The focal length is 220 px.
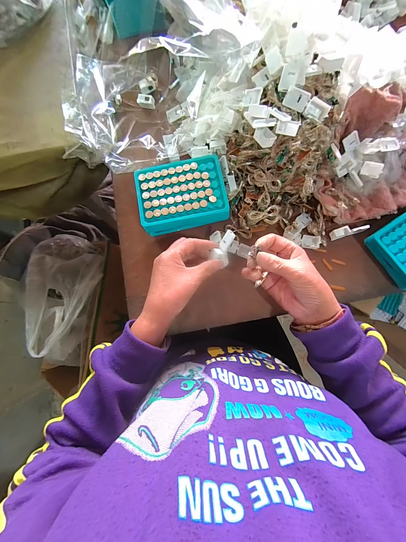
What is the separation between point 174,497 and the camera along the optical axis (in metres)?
0.137

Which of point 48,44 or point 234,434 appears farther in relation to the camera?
point 48,44

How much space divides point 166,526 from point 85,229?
79.8 centimetres

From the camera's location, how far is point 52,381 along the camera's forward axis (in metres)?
0.701

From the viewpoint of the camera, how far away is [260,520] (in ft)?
0.434

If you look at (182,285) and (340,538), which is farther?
(182,285)

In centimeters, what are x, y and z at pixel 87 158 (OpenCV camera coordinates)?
(-19.3, -18.7, 36.2)

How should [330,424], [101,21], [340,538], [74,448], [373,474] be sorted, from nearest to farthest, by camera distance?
1. [340,538]
2. [373,474]
3. [330,424]
4. [74,448]
5. [101,21]

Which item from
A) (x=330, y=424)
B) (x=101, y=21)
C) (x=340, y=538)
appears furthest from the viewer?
(x=101, y=21)

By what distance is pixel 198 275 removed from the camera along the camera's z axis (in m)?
0.279

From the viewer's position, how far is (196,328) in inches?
13.11

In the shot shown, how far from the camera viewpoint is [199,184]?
1.065 ft

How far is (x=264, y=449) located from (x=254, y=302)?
190 mm

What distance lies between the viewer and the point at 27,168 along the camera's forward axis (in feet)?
1.135

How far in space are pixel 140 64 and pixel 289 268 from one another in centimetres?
43.5

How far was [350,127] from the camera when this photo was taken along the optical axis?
31.7cm

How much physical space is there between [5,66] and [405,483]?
2.415ft

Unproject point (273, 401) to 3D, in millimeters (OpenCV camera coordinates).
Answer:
(74, 136, 227)

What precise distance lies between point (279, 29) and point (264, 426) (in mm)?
437

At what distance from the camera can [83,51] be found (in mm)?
409

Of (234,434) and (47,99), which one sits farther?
(47,99)

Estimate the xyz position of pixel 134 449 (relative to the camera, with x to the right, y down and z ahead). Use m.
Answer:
(-0.057, 0.149, 0.181)

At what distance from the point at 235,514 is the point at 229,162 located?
37.8 centimetres
